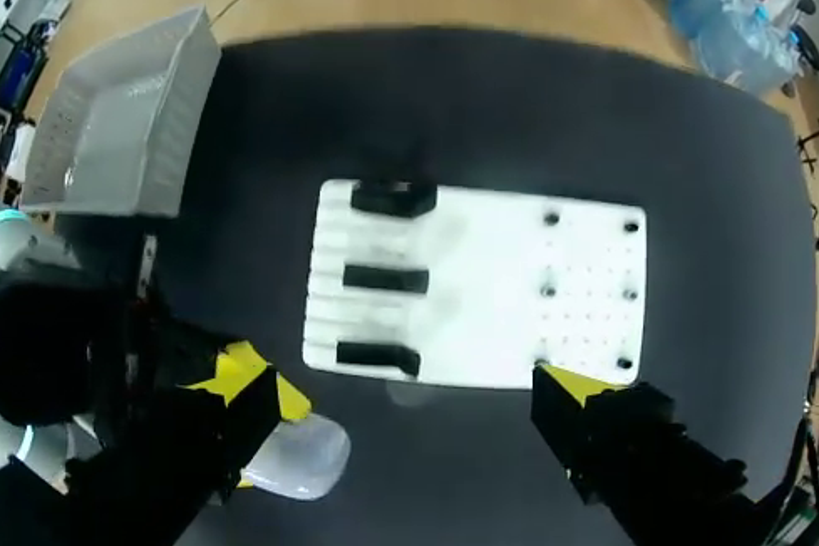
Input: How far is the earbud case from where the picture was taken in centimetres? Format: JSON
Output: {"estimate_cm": 10.3}
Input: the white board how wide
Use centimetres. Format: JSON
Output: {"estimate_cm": 16.4}
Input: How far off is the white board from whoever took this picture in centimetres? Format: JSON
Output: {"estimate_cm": 28.1}
